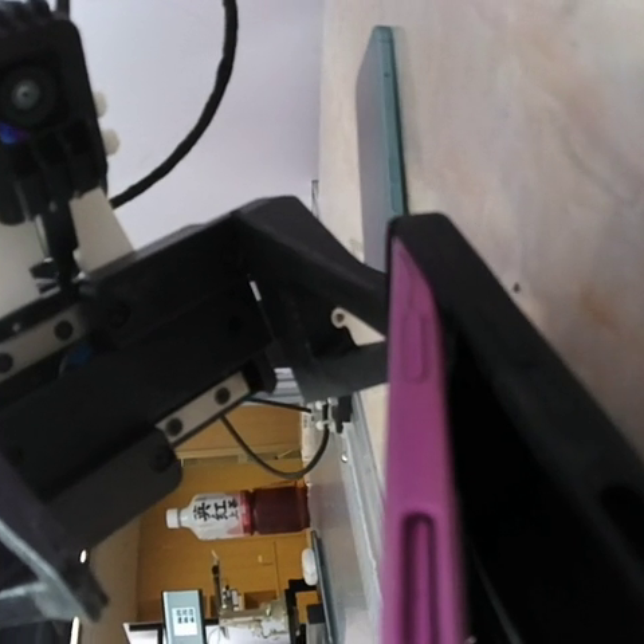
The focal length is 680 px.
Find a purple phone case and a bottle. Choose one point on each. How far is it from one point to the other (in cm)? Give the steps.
Purple phone case: at (421, 562), depth: about 6.3 cm
Bottle: at (264, 510), depth: about 105.0 cm
Difference in the image plane: about 35.3 cm
Depth difference = 105.0 - 6.3 = 98.7 cm
Distance = sqrt(difference in the image plane^2 + depth difference^2) = sqrt(35.3^2 + 98.7^2) = 104.8 cm
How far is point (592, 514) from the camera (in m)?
0.070
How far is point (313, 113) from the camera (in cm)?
71.5
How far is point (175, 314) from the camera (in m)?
0.199
